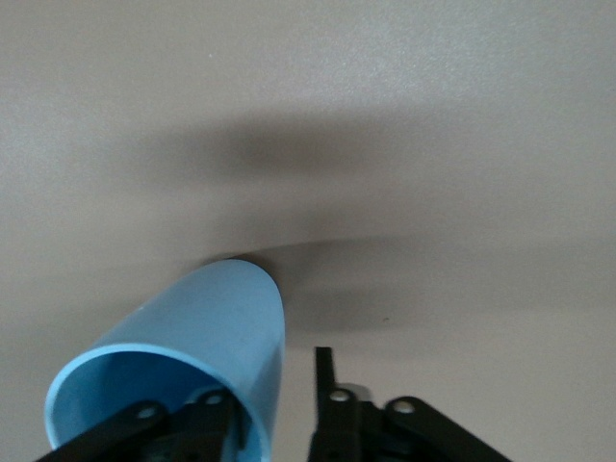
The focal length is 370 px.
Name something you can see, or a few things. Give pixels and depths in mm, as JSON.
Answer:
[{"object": "cup", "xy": [196, 332], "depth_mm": 129}]

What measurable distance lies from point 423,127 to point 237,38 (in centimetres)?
10.5

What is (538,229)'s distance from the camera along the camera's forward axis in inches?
7.99

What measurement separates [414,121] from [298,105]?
6.1 centimetres

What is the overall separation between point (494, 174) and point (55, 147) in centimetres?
24.6

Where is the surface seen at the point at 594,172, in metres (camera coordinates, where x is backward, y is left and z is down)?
(-0.192, -0.148, -0.031)

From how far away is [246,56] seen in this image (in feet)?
0.624

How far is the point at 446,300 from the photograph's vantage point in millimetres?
220

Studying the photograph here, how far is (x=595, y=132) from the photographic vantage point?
186 mm

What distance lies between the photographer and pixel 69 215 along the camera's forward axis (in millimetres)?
224

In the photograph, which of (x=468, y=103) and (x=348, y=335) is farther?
(x=348, y=335)

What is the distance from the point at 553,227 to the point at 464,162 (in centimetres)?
6.2

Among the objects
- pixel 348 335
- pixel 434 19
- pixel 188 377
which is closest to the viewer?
pixel 434 19

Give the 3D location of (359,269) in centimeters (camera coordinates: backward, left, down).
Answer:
(-21.9, -2.9, 2.2)

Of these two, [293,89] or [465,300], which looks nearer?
[293,89]

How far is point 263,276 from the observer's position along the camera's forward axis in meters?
0.213

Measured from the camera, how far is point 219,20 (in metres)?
0.186

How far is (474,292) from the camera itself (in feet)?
0.710
